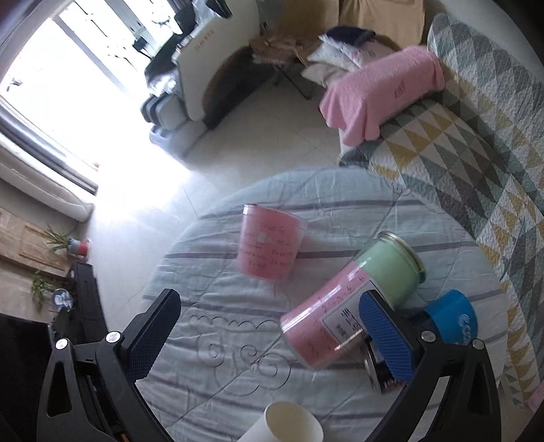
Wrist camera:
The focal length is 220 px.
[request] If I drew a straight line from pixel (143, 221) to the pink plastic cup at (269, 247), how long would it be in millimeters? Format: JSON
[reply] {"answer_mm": 1485}
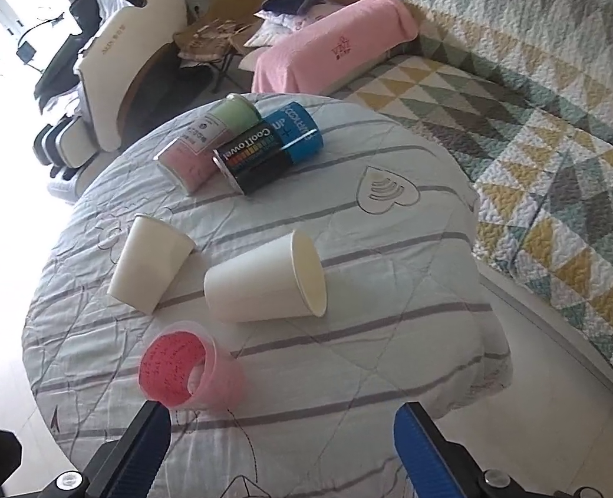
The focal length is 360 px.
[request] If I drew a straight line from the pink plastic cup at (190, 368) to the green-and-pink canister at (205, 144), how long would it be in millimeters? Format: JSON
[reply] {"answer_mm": 249}
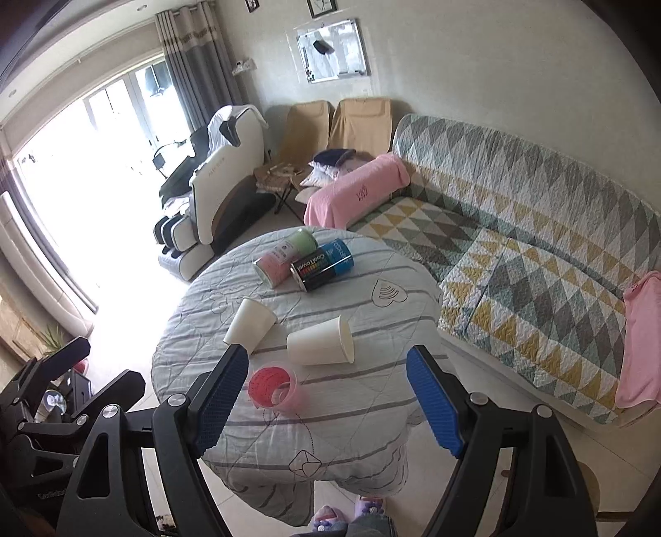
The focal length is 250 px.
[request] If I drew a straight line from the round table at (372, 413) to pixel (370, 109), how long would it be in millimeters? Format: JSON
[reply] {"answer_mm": 1605}
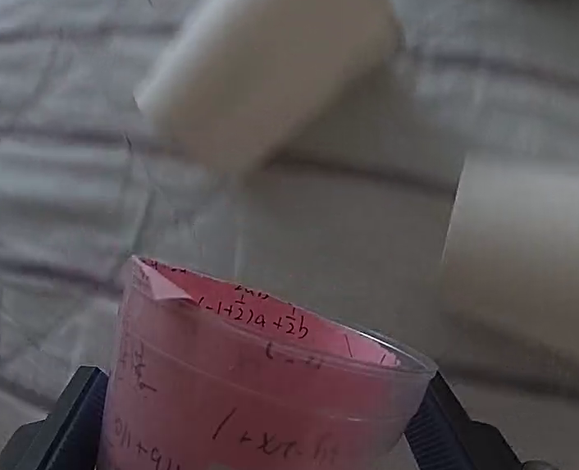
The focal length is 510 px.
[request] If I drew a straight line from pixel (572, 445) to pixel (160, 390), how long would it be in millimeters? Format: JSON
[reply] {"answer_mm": 171}
